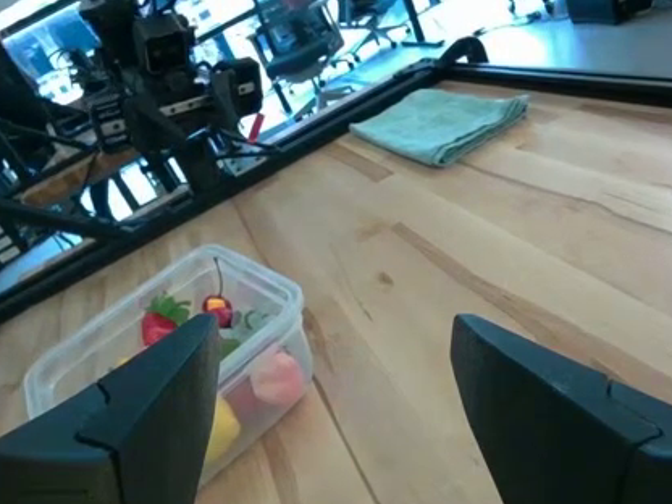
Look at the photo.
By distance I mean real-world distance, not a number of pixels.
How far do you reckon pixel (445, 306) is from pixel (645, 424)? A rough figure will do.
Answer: 0.29 m
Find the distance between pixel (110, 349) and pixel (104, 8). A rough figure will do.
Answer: 0.35 m
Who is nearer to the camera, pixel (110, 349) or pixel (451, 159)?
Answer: pixel (110, 349)
